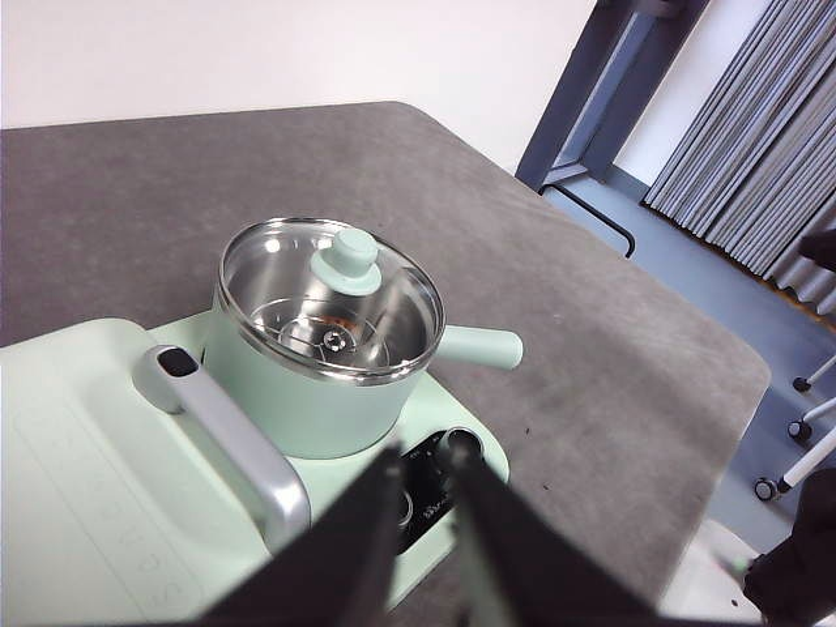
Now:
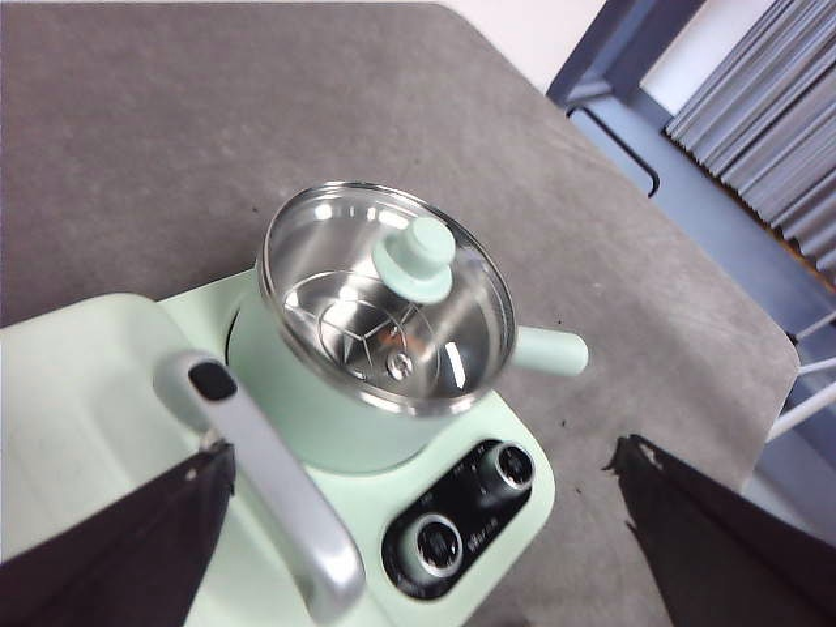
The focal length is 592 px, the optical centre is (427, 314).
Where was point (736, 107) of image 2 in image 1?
[707, 173]
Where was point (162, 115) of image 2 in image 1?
[152, 202]
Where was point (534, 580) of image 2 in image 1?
hidden
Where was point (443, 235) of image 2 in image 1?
[367, 240]
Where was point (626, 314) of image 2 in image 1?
[586, 337]
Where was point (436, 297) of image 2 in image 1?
[368, 290]
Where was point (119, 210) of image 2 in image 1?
[114, 276]
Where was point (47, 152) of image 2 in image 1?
[54, 235]
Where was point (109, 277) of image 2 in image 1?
hidden
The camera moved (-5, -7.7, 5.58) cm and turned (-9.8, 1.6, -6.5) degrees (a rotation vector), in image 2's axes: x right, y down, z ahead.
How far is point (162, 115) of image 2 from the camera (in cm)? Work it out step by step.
Match in image 1: (152, 202)
Lens distortion: small
Corrected for the turn = (152, 202) rotated by (9.8, -1.6, 6.5) degrees = (137, 56)
Parallax in y = 56 − 115 = -59 px
Pixels from centre = 56 − 314 = -258 px
Depth = (focal length × move down − pixels from centre × move ahead) / parallax = (592 × (-7.7) − (-258) × 5.58) / (-59) = (-4558.4 − (-1439.64)) / (-59) = -3118.76 / (-59) = 52.9 cm
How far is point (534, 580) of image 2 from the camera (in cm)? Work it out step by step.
Match in image 1: hidden, so can't triangulate
Estimated depth ≈ 43.8 cm
